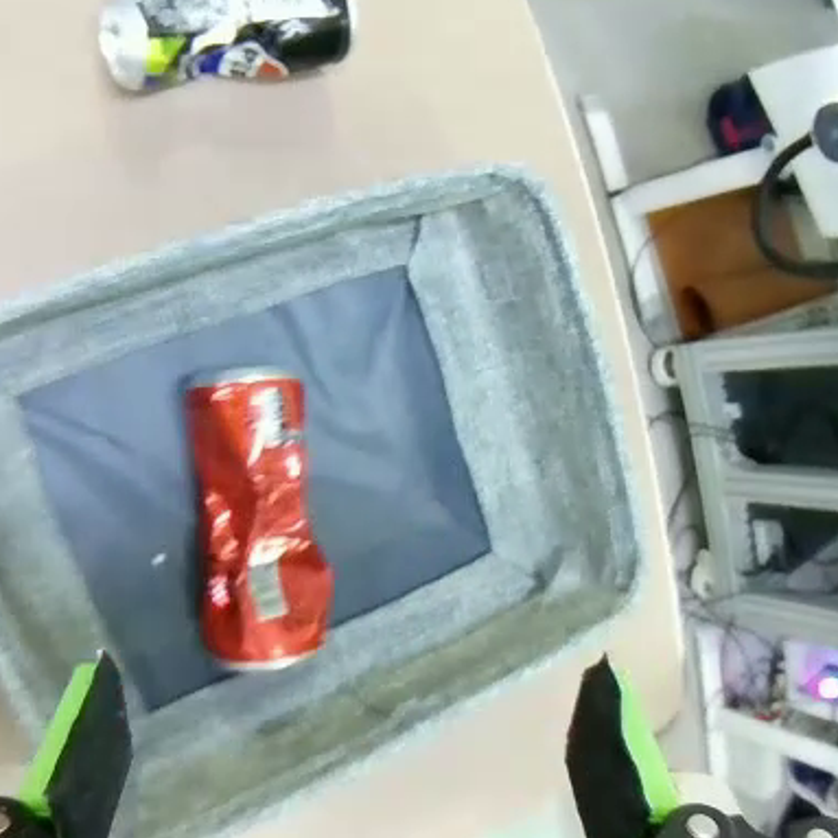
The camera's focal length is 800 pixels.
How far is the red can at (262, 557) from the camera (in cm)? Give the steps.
Actual span ≈ 12.6 cm
Edges: (248, 367), (271, 668)
Span in pixels = √((271 - 248)² + (668 - 367)²) = 302 px
Distance = focal length · actual span / span in pixels = 800 · 12.6 / 302 = 33.4 cm
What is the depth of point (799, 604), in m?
1.367
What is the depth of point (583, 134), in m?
1.486
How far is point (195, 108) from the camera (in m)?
0.350
